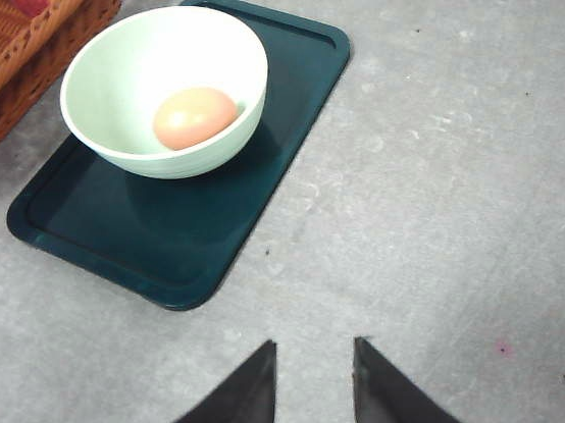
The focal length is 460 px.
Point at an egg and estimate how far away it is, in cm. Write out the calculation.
Pixel: (197, 112)
Edges: (155, 134), (228, 97)
Size in the image = √((228 - 155)² + (134 - 97)²) = 82 px
Real size ≈ 5.7 cm
Distance = focal length · real size / size in the image = 460 · 5.7 / 82 = 32.0 cm
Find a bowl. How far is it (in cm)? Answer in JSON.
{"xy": [158, 53], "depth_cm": 34.3}
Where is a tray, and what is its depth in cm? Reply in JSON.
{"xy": [165, 239], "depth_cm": 31.4}
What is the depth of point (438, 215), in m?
0.318
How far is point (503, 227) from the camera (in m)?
0.312
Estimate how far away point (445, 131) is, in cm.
34.9
